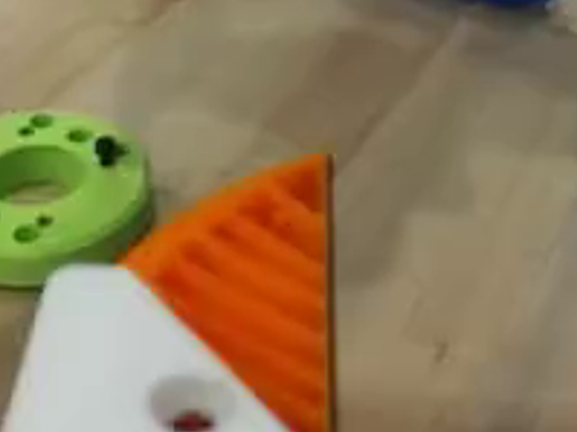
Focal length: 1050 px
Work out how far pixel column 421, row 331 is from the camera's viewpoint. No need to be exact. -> The depth is 38 centimeters.
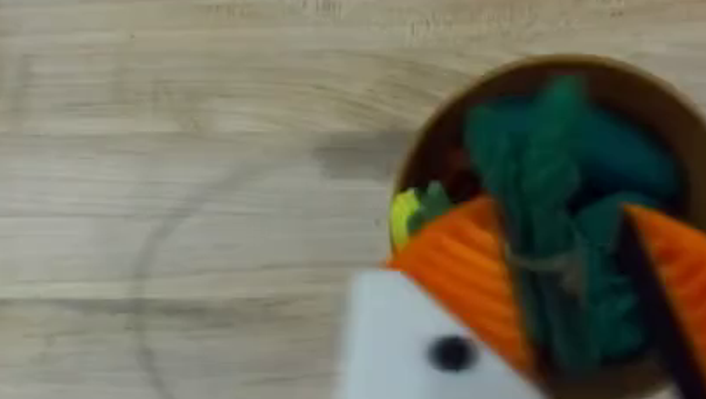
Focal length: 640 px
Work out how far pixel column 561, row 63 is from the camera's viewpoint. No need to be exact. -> The depth is 25 centimeters.
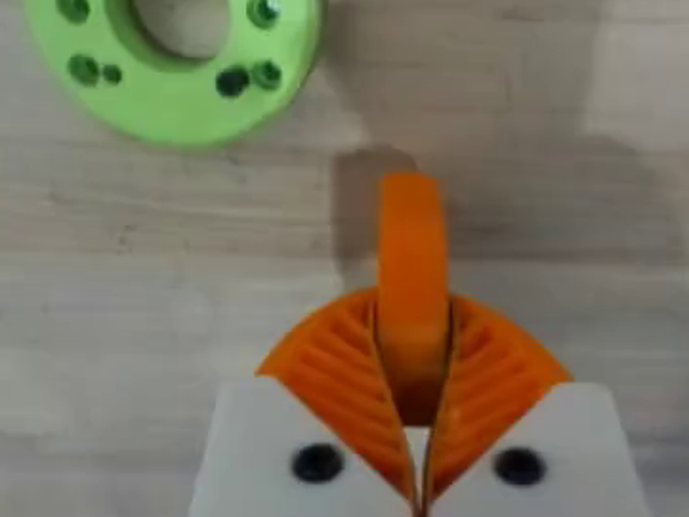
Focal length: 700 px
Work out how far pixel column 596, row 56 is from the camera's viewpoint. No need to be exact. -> The depth is 23 centimeters.
